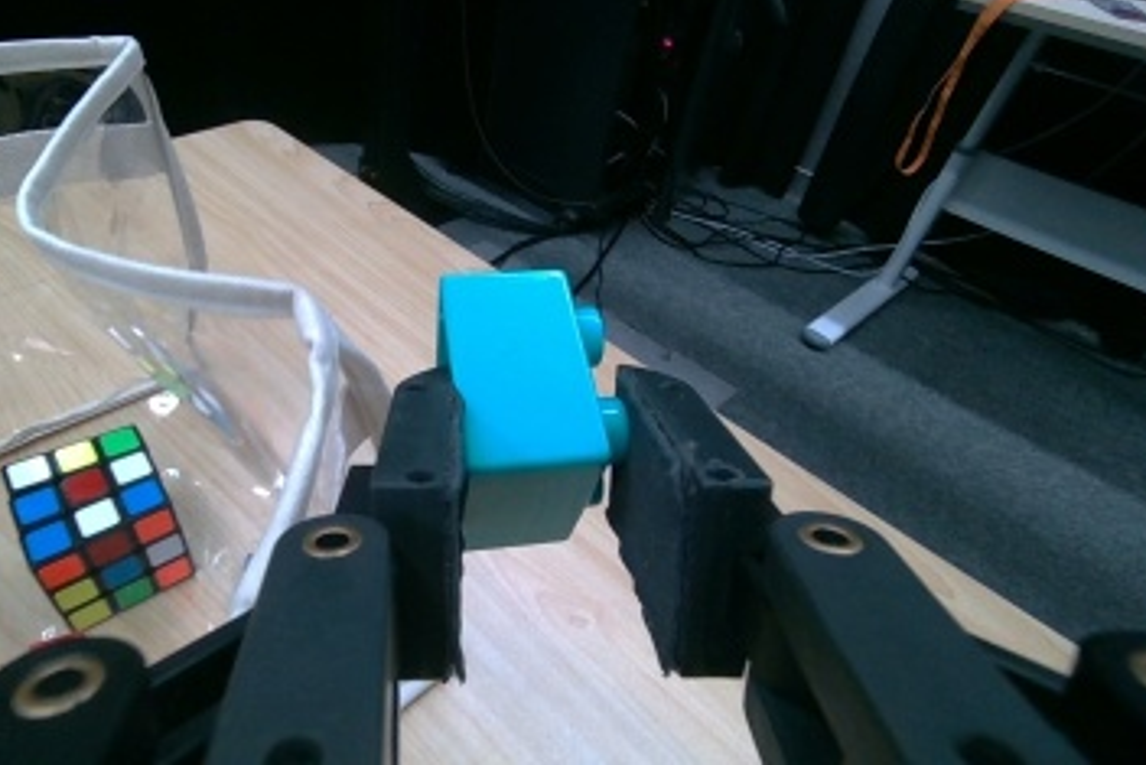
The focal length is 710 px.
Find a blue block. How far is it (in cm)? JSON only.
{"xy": [519, 349], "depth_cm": 8.8}
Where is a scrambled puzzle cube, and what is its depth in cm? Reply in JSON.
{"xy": [92, 512], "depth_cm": 28.7}
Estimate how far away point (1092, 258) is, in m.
1.454
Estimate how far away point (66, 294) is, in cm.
47.1
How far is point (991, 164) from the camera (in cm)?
152.3
